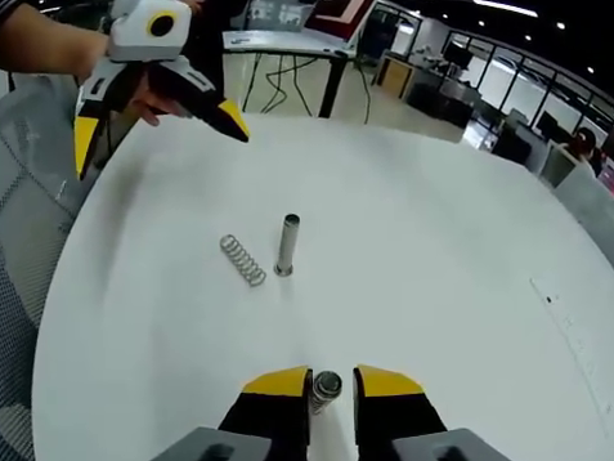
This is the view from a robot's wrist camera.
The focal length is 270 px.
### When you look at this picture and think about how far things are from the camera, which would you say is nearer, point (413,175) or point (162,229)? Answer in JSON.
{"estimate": "point (162,229)"}

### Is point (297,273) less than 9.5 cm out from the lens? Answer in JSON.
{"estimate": false}

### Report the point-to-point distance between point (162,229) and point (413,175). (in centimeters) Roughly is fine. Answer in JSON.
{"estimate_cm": 38}

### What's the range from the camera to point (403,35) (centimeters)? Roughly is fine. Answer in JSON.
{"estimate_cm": 411}

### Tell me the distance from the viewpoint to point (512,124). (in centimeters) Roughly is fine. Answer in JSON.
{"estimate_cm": 327}

